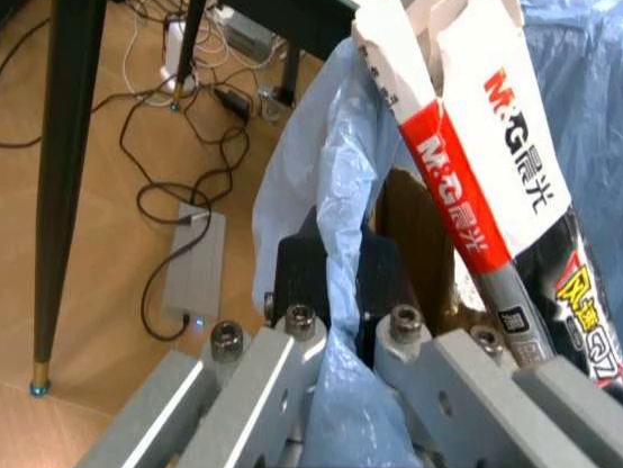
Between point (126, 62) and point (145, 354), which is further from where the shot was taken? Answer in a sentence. Of point (145, 354) and point (126, 62), the one with the larger depth is point (126, 62).
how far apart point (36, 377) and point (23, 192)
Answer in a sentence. Point (23, 192) lies at a distance from point (36, 377) of about 15.6 in.
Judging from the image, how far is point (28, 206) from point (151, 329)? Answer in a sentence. The straight-line distance between point (28, 206) and point (151, 329) is 15.2 in.
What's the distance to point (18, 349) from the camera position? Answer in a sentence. Looking through the camera, point (18, 349) is about 28.7 in away.
